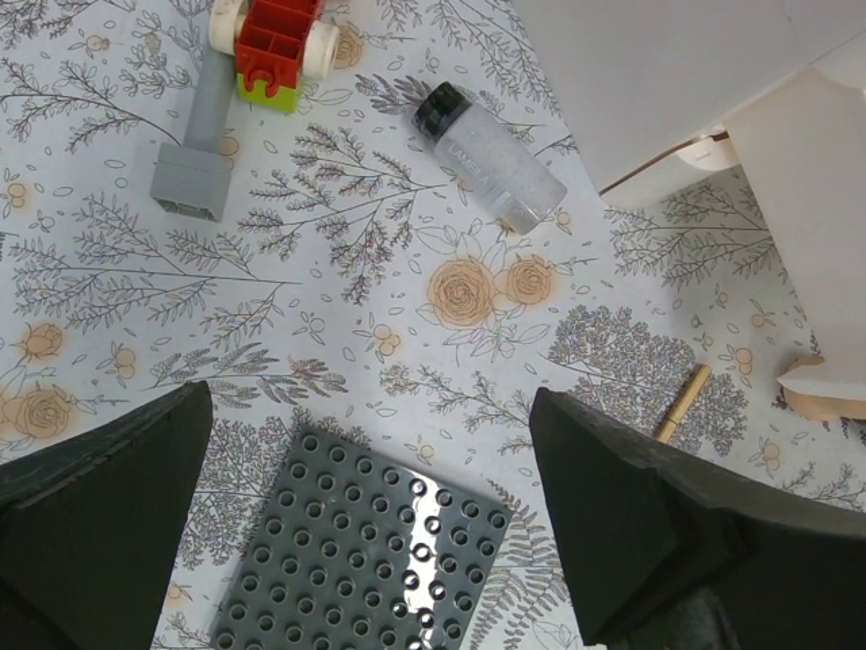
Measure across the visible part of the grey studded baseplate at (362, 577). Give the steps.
Real size ~ 12.6 cm
Endpoints: (256, 535), (468, 619)
Size in the image = sqrt((468 - 256)**2 + (619 - 535)**2) = 228 px
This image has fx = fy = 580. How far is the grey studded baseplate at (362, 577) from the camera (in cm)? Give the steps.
Distance = focal length * real size / size in the image = 580 * 12.6 / 228 = 32.1 cm
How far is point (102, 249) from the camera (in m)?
0.320
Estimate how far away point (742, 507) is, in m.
0.073
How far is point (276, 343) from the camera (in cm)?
32.6
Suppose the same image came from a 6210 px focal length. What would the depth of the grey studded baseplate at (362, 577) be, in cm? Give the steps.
Distance = focal length * real size / size in the image = 6210 * 12.6 / 228 = 343.2 cm
